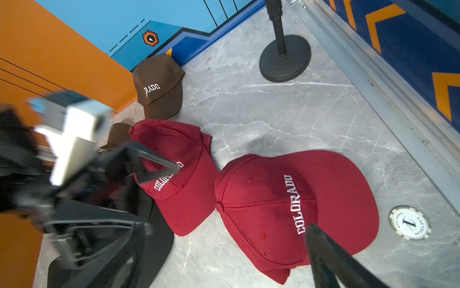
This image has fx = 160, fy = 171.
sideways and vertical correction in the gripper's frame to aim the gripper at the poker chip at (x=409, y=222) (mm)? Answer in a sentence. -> To center the poker chip at (x=409, y=222) on the tool axis, the gripper moves 253mm to the right and 105mm down.
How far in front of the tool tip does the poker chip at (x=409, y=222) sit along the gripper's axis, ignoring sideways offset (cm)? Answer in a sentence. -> The poker chip at (x=409, y=222) lies ahead of the gripper tips, along the gripper axis, by 9cm.
